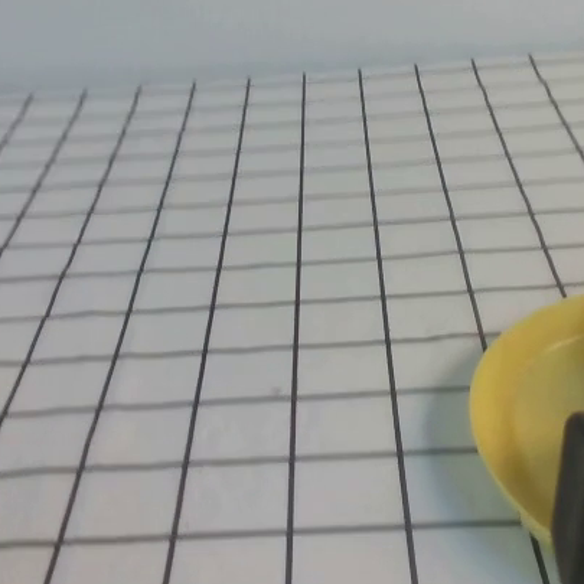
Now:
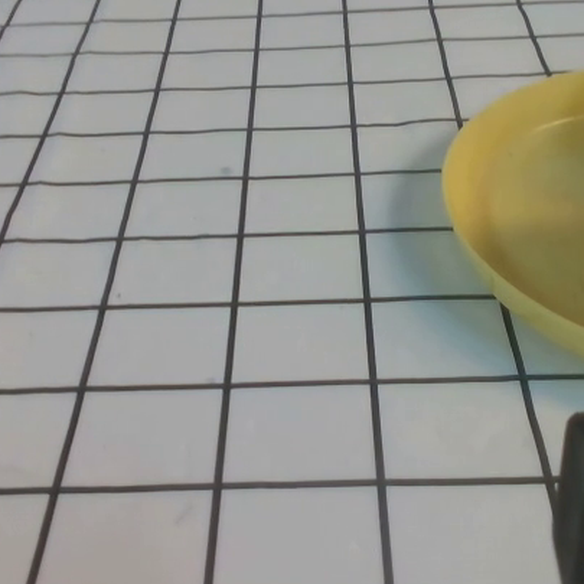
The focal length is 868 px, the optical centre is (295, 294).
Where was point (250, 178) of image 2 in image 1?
[297, 398]
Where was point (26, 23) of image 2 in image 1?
[95, 241]
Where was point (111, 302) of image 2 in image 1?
[180, 531]
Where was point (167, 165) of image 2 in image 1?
[224, 385]
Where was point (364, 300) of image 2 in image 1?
[405, 527]
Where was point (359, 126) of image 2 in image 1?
[393, 341]
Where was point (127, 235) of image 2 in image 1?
[192, 461]
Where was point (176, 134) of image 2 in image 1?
[231, 353]
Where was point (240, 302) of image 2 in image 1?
[294, 529]
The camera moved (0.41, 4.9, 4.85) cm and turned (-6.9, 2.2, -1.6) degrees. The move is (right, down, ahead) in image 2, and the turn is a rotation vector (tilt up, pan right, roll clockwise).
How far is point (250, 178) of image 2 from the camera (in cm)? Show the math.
Same point in image 1: (297, 398)
Lens distortion: small
Without the rotation = (297, 398) rotated by (6.9, -2.2, 1.6) degrees = (262, 293)
Disparity in y = 293 − 178 = 115 px
Pixels from centre = 293 − 294 = -1 px
Depth = (focal length × move down − pixels from centre × move ahead) / disparity = (868 × 4.9 − (-1) × 4.85) / 115 = (4253.2 − (-4.85)) / 115 = 4258.05 / 115 = 37.0 cm
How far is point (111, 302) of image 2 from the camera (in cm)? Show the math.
Same point in image 1: (180, 531)
Lens distortion: small
Without the rotation = (180, 531) rotated by (6.9, -2.2, 1.6) degrees = (144, 419)
Disparity in y = 419 − 302 = 117 px
Pixels from centre = 419 − 294 = 125 px
Depth = (focal length × move down − pixels from centre × move ahead) / disparity = (868 × 4.9 − 125 × 4.85) / 117 = (4253.2 − 606.25) / 117 = 3646.95 / 117 = 31.2 cm
